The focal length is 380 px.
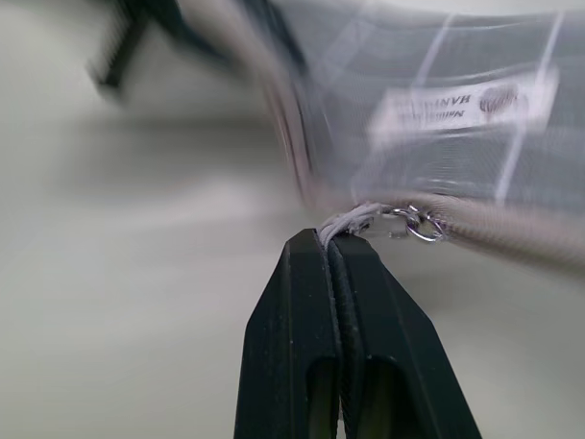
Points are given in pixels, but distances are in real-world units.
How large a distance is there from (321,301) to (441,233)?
0.038 m

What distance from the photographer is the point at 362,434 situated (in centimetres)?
6.5

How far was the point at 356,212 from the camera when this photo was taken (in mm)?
87

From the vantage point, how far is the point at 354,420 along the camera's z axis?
64 millimetres

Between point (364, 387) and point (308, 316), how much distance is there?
0.046 ft

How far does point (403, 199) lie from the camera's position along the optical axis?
0.302 feet

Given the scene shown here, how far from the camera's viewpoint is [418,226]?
0.089 metres

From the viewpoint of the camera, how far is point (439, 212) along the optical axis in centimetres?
8.6

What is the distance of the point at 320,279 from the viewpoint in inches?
2.72

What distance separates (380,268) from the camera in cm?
7.3

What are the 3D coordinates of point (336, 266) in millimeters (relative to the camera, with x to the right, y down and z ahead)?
(9, 9, 75)

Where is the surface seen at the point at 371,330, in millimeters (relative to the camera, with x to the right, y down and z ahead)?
(12, 18, 60)

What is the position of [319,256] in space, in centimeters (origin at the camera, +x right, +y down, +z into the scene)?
(0.5, 0.7, 7.5)

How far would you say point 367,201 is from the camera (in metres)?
0.101
